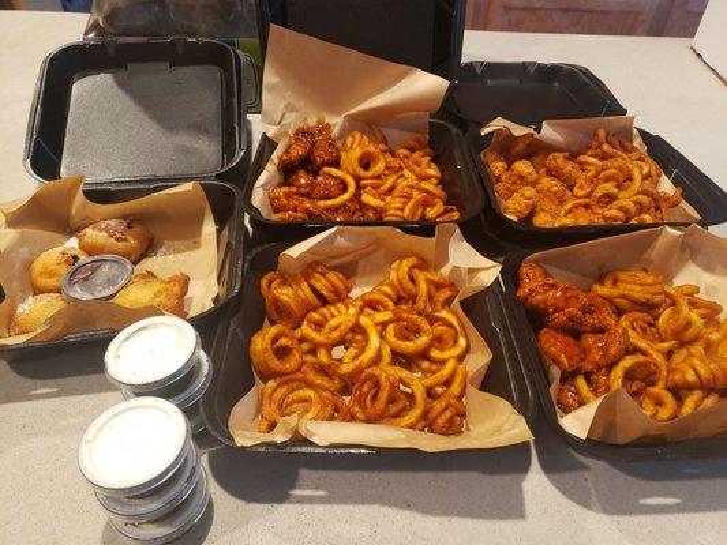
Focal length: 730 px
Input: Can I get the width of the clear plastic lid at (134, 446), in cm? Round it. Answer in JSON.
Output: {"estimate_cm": 7}
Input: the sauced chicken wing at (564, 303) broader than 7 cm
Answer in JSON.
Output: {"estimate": false}
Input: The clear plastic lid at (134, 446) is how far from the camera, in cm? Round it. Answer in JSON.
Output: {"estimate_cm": 41}
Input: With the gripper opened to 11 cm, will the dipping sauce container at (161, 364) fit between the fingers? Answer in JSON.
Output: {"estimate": true}
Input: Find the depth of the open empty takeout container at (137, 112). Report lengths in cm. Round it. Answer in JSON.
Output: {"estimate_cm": 71}
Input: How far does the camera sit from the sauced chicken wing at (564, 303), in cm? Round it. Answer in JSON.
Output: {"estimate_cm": 54}
